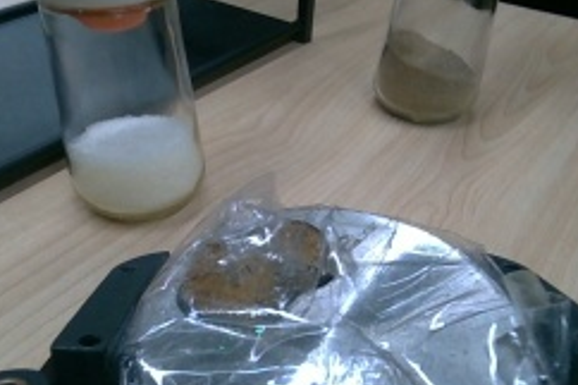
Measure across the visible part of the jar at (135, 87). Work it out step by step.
True size ~ 6.6 cm
Opposite edges: (59, 100), (188, 79)
Size in the image = sqrt((188 - 59)**2 + (100 - 79)**2) = 131 px
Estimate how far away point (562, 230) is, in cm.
30.0
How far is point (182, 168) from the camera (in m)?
0.28
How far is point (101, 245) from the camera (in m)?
0.28
